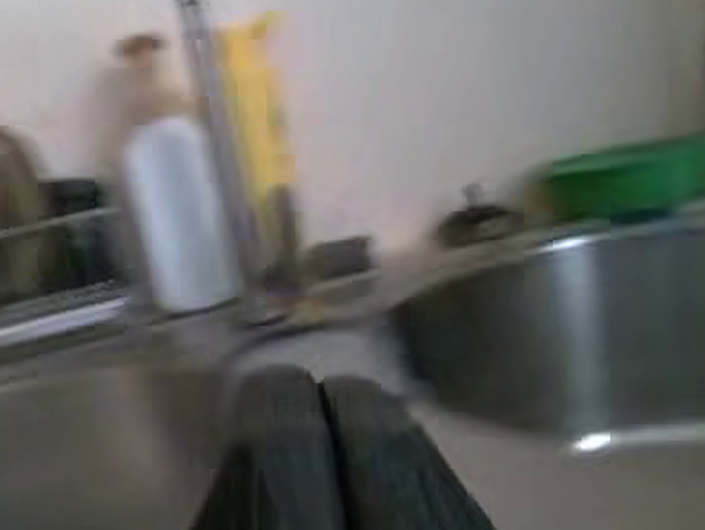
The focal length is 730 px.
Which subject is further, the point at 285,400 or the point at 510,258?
the point at 510,258

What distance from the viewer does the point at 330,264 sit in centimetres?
57.6

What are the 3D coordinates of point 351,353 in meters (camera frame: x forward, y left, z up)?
(0.383, 0.001, -0.047)

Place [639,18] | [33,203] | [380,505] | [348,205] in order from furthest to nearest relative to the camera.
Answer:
1. [639,18]
2. [348,205]
3. [33,203]
4. [380,505]

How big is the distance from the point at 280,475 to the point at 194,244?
0.47 metres

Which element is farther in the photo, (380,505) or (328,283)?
(328,283)

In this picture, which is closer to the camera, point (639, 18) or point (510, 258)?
point (510, 258)

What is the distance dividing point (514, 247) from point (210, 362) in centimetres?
25.2

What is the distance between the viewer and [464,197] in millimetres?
663

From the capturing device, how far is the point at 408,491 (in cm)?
6.7

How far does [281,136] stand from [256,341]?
177 millimetres

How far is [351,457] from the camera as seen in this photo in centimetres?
7.1

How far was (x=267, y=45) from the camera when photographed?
1.912 ft

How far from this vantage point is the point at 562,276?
0.55 meters

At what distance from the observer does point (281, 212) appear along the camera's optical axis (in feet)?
1.53

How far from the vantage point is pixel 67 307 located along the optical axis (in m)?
0.49

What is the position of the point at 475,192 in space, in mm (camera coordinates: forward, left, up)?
(665, -105, 62)

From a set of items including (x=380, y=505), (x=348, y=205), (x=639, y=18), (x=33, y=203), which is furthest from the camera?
(x=639, y=18)

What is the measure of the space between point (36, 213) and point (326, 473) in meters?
0.46

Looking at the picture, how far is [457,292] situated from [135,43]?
0.28m

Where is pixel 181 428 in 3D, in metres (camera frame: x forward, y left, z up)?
(0.442, 0.106, -0.102)

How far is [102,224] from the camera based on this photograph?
50.5 centimetres

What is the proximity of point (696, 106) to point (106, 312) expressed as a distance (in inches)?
24.34
